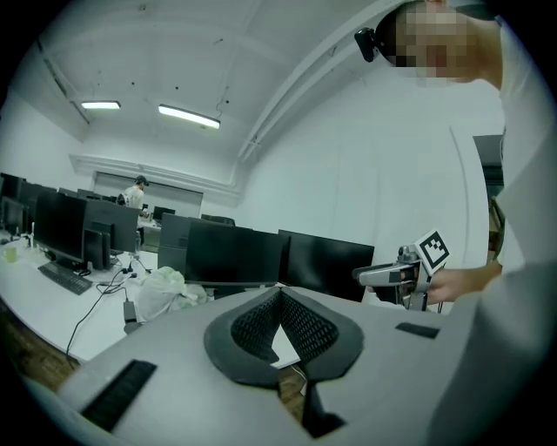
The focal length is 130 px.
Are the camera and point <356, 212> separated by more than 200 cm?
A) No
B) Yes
A)
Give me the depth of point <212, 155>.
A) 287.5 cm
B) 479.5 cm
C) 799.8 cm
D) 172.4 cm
A)
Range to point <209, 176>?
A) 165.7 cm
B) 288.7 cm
B)
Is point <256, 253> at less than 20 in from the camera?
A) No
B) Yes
A)
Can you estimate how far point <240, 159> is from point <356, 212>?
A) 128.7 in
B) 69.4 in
A)
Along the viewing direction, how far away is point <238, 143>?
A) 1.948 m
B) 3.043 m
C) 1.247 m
B)
